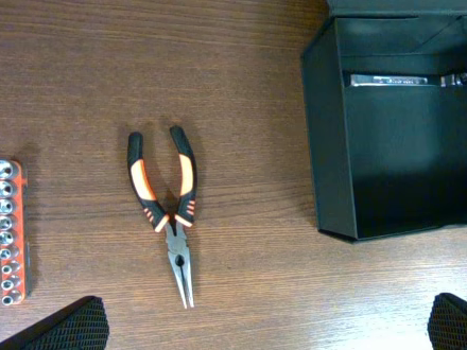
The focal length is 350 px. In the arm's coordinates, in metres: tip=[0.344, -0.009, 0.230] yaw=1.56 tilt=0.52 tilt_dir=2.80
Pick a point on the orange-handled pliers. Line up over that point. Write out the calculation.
Orange-handled pliers: at (159, 219)
Where the gripper would land: (223, 233)
Offset right in the picture ≈ -0.057 m
Offset up in the picture ≈ 0.014 m
Picture right, in the arm's axes = (cos(yaw), sin(yaw)) = (cos(1.56), sin(1.56)) = (0.011, 1.000)
Picture up, in the arm's axes = (-sin(yaw), cos(yaw)) = (-1.000, 0.011)
Move = offset right * picture right + offset up * picture up = -0.057 * (0.011, 1.000) + 0.014 * (-1.000, 0.011) = (-0.015, -0.057) m
Goal = tip + move = (0.344, -0.009) + (-0.015, -0.057) = (0.329, -0.066) m
Length of the move = sqrt((-0.015)^2 + (-0.057)^2) = 0.059 m
Lined up already (within 0.02 m)? 0.059 >= 0.02, so no
